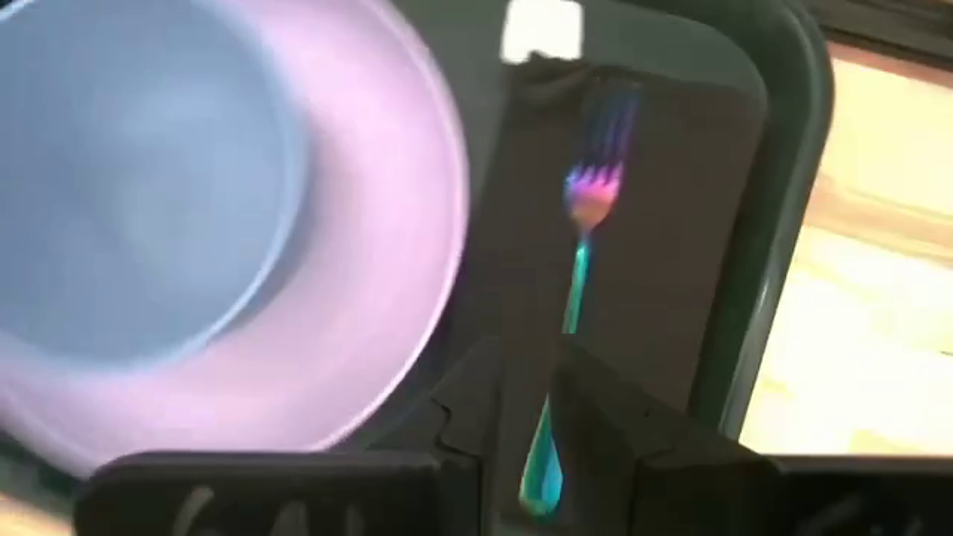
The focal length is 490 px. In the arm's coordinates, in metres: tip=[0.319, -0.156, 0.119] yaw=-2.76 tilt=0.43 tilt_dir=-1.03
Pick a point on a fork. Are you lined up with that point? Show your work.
Fork: at (574, 298)
Going straight down, the gripper lands at: (520, 327)
Error right in the image ~ 0.025 m
Error up in the image ~ 0.015 m
Image right, in the arm's axes = (cos(yaw), sin(yaw)) = (cos(-2.76), sin(-2.76)) = (-0.928, -0.372)
Image up, in the arm's axes = (-sin(yaw), cos(yaw)) = (0.372, -0.928)
Move = error right * image right + error up * image up = 0.025 * (-0.928, -0.372) + 0.015 * (0.372, -0.928) = (-0.018, -0.023) m
Target = tip + move = (0.319, -0.156) + (-0.018, -0.023) = (0.301, -0.179) m
Length of the move = sqrt((-0.018)**2 + (-0.023)**2) = 0.029 m
Lined up (within 0.02 m)? 0.029 >= 0.02, so no
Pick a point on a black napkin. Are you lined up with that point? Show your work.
Black napkin: at (654, 237)
Going straight down, the gripper lands at: (520, 327)
Error right in the image ~ 0.065 m
Error up in the image ~ 0.044 m
Image right, in the arm's axes = (cos(yaw), sin(yaw)) = (cos(-2.76), sin(-2.76)) = (-0.928, -0.372)
Image up, in the arm's axes = (-sin(yaw), cos(yaw)) = (0.372, -0.928)
Move = error right * image right + error up * image up = 0.065 * (-0.928, -0.372) + 0.044 * (0.372, -0.928) = (-0.044, -0.065) m
Target = tip + move = (0.319, -0.156) + (-0.044, -0.065) = (0.275, -0.221) m
Length of the move = sqrt((-0.044)**2 + (-0.065)**2) = 0.078 m
Lined up (within 0.02 m)? 0.078 >= 0.02, so no
